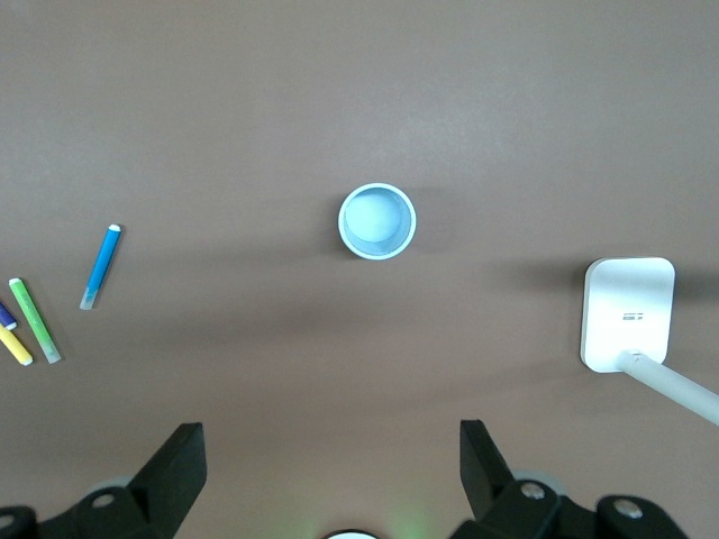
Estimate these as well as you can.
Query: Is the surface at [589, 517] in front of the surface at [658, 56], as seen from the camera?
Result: Yes
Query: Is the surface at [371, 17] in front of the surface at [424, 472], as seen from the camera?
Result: Yes
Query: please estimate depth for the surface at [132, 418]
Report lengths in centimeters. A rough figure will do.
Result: 66
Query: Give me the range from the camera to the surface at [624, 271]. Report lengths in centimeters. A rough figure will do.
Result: 60
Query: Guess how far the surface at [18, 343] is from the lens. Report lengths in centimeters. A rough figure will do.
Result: 63
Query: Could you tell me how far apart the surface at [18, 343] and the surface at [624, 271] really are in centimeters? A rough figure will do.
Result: 87
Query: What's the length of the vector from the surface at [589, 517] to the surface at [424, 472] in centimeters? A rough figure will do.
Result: 63
